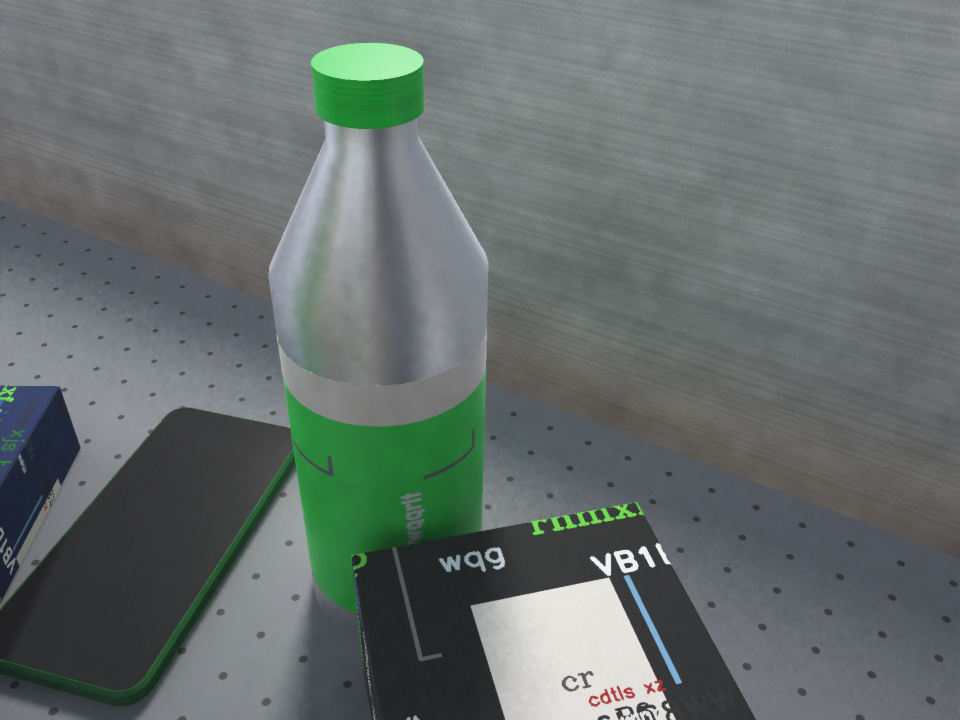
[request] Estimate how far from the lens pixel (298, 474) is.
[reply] 31.3 centimetres
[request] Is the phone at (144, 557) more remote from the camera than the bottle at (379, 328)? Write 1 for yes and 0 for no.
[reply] 1
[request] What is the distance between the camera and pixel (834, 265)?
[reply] 41.0 centimetres
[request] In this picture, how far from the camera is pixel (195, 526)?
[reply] 37.4 centimetres
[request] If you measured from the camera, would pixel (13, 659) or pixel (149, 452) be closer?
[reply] Pixel (13, 659)
